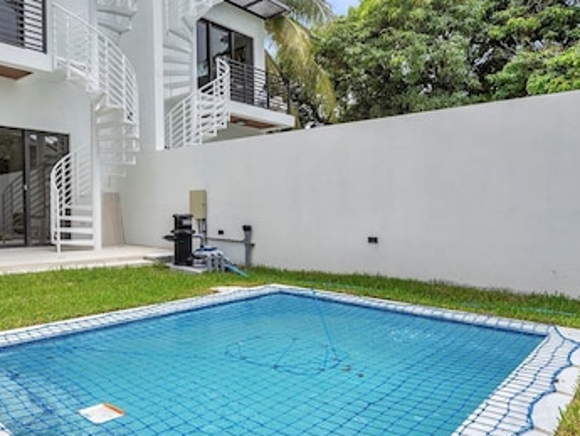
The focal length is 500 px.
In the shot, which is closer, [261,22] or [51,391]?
[51,391]

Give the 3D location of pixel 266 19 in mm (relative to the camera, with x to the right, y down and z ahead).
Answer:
(-814, -6134, 15697)

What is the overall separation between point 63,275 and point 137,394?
4.26 metres

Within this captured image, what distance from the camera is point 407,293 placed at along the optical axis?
6.30 meters

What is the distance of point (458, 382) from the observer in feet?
12.1

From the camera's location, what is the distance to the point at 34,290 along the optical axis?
18.5 feet

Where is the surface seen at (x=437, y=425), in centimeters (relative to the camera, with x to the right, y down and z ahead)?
(77, 113, 299)

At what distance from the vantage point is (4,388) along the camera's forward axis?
9.75 feet

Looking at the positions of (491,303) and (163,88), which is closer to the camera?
(491,303)

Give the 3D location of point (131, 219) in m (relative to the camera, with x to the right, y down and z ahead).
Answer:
(-3.39, 0.04, 10.33)

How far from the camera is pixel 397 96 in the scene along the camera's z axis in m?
16.0

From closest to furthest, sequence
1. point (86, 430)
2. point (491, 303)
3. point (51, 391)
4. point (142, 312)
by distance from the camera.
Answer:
1. point (86, 430)
2. point (51, 391)
3. point (142, 312)
4. point (491, 303)

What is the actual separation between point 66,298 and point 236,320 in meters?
1.91

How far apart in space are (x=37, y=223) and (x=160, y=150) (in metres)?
2.89

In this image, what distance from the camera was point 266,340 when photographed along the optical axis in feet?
15.0

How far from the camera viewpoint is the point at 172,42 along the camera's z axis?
38.1ft

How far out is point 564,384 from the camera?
340 centimetres

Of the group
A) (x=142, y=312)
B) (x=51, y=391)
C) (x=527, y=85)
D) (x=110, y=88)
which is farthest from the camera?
(x=527, y=85)

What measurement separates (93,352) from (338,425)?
2.04m

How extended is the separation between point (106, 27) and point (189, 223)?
5.59 meters

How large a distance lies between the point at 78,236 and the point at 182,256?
3.07 metres

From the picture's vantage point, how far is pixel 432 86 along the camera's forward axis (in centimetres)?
1584

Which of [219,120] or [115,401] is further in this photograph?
[219,120]
